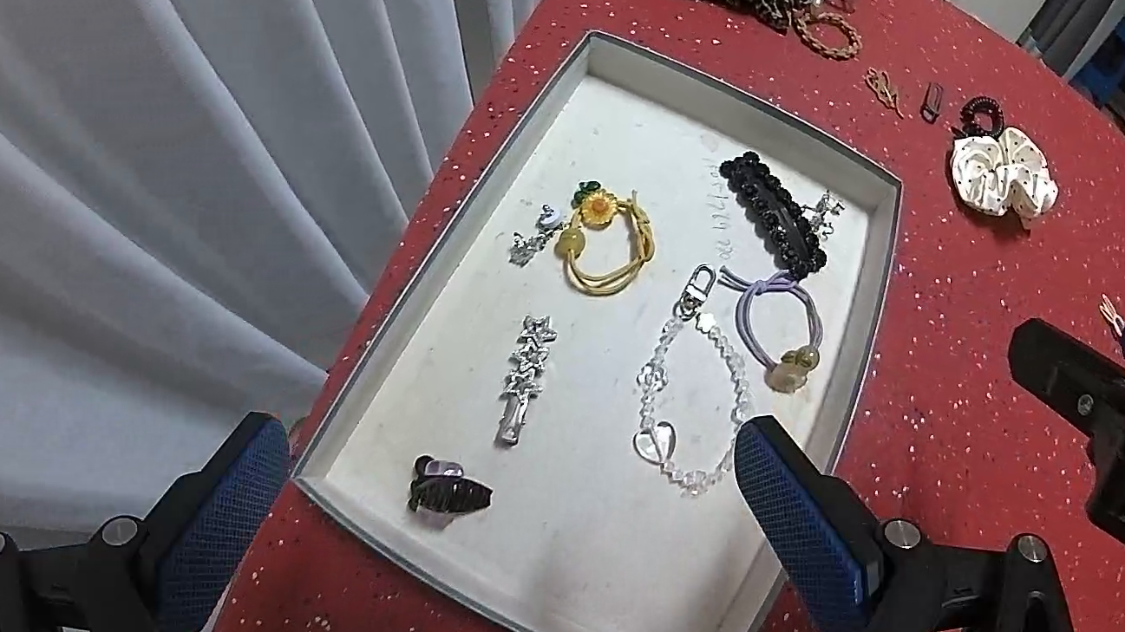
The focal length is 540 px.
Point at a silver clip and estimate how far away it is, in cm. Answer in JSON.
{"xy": [526, 392], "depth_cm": 24.6}
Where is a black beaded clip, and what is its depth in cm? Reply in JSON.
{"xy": [777, 214], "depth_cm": 26.8}
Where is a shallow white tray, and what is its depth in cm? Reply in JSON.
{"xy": [621, 58], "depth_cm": 29.8}
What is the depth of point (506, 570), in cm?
21.5
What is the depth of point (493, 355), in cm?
25.5
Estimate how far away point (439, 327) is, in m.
0.263
